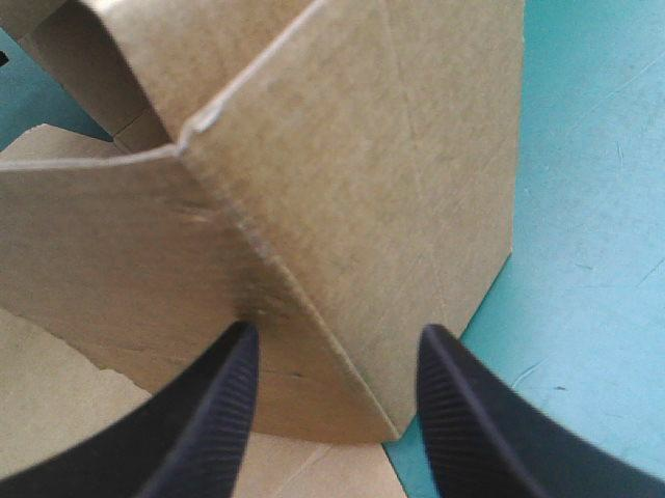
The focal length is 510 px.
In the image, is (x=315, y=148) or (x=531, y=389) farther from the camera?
(x=531, y=389)

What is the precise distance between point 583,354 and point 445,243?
0.299 feet

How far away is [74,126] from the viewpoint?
0.414m

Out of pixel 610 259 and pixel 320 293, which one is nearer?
pixel 320 293

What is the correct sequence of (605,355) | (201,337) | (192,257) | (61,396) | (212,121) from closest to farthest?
1. (212,121)
2. (192,257)
3. (201,337)
4. (605,355)
5. (61,396)

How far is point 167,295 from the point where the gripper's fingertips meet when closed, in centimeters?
4.4

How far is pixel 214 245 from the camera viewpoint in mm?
96

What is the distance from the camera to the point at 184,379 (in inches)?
3.57

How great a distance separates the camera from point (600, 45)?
11.10 inches

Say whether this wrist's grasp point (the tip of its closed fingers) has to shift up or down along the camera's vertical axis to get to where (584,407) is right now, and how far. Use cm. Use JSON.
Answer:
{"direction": "down", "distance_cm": 4.0}

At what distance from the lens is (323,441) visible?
0.763 feet

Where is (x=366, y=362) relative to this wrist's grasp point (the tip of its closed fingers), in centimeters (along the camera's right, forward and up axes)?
(0.9, 2.6, -0.8)

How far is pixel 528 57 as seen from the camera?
295mm

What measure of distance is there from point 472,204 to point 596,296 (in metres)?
0.086

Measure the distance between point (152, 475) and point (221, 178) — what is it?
0.042 m

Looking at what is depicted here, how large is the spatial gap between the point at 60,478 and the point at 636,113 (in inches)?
11.07

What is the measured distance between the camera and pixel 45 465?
0.213 ft

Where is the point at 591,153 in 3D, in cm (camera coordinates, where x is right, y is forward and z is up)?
(12.8, 25.4, 3.5)

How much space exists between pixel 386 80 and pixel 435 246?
7.1cm

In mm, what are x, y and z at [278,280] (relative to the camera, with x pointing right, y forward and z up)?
(-10, 103, -11)

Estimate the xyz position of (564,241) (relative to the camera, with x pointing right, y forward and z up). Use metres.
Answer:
(0.107, 0.237, -0.008)

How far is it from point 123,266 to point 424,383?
0.072 metres

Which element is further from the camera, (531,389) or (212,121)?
(531,389)

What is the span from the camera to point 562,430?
7.8 cm

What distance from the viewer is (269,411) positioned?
20.7 cm

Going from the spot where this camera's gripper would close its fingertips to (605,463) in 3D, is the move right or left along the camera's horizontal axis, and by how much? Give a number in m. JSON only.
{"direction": "right", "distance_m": 0.035}

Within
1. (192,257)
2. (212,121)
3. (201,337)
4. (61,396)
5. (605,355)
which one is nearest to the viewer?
(212,121)
